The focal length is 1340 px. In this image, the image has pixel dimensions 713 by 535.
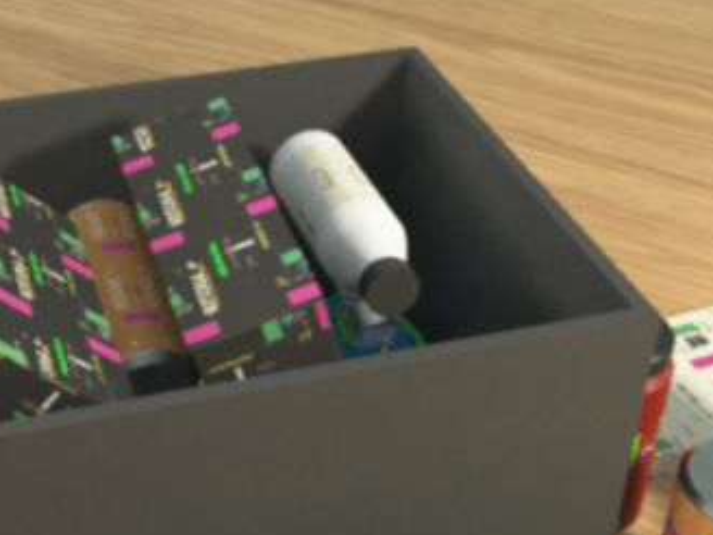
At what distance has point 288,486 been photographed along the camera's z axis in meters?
0.609

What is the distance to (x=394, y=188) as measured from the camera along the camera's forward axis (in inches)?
35.63

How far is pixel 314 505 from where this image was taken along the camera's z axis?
62.2 centimetres

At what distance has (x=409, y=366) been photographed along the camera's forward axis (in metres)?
0.594

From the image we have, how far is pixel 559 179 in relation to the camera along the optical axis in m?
1.166

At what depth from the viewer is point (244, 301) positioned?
0.632 metres

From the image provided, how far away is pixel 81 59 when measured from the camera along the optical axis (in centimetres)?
132.4

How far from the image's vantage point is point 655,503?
2.771ft

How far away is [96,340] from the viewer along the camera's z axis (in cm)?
63.0
